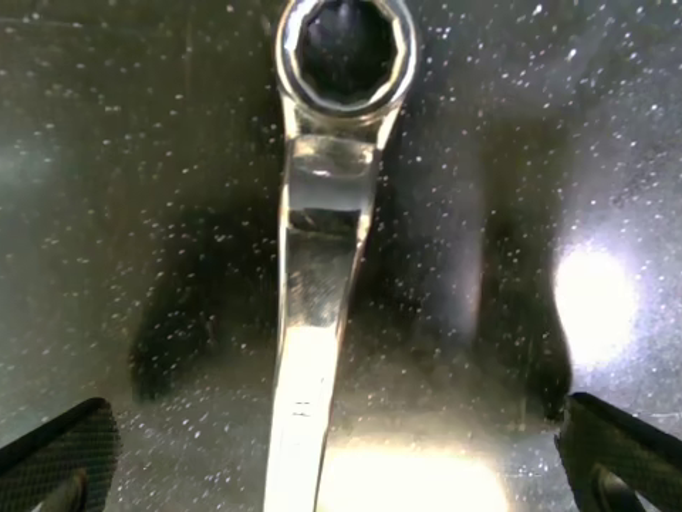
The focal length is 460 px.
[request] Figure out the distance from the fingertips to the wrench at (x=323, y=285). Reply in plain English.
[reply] I'd put it at 3.2 centimeters.
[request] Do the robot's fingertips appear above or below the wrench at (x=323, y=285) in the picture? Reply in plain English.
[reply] In the picture, the robot's fingertips are below the wrench at (x=323, y=285).
